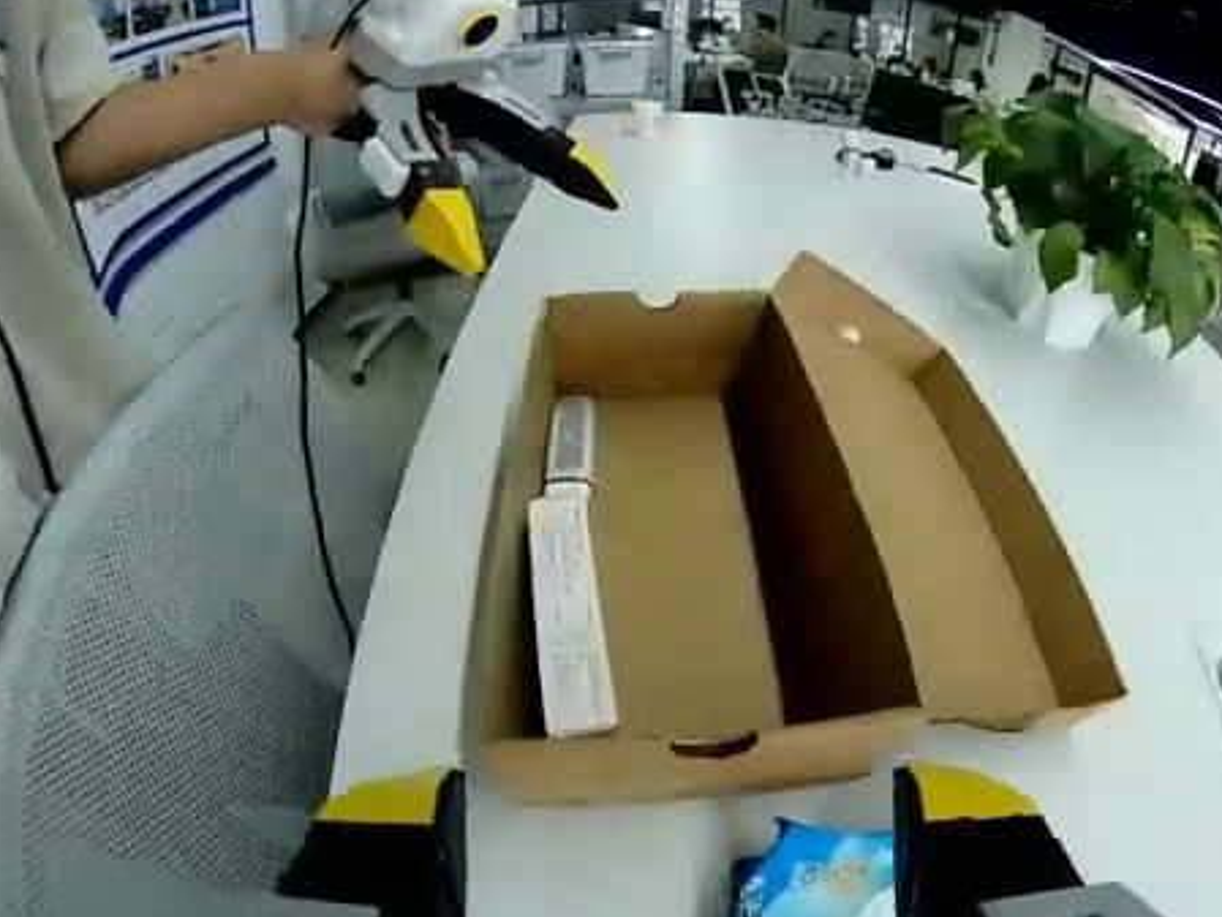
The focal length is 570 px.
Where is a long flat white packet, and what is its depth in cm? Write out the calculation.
Position in the image: (567, 602)
Opposite edges: (535, 613), (600, 605)
Size in the image = sqrt((600 - 535)**2 + (613 - 605)**2) = 65 px
True size ~ 2.7 cm
Distance = focal length * true size / size in the image = 570 * 2.7 / 65 = 23.7 cm
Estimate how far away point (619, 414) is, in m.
0.406
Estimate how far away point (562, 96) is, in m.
1.776
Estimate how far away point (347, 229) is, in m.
1.502
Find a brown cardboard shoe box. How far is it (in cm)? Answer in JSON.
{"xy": [730, 534], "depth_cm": 34.0}
